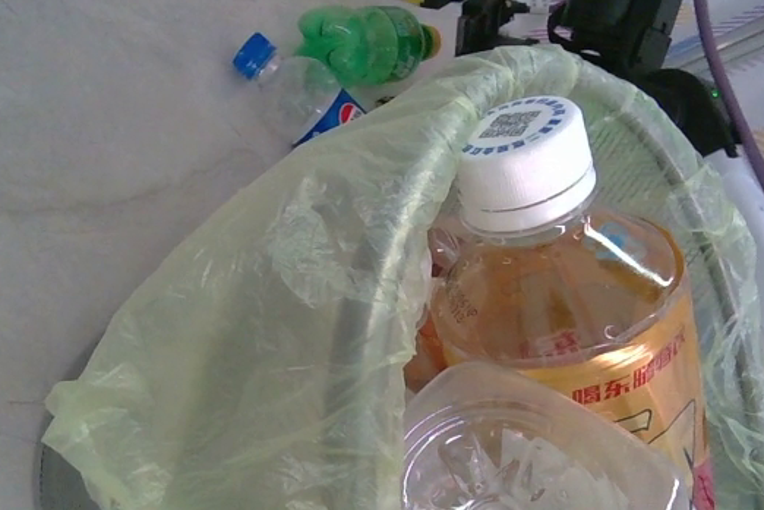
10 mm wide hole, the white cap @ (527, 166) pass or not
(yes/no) No.
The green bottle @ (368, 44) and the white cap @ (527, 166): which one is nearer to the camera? The white cap.
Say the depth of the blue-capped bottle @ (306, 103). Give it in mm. 432 mm.
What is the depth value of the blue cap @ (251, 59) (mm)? 412 mm.
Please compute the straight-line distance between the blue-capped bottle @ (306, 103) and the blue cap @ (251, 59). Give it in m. 0.049 m.
